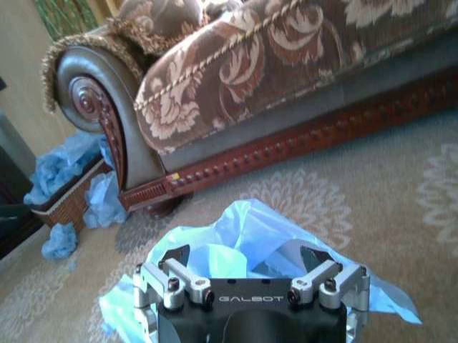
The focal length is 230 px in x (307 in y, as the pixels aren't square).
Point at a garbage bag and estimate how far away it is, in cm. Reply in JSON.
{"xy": [105, 210], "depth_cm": 115.3}
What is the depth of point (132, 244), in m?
1.04
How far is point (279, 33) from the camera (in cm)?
58.3
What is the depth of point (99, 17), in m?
2.24
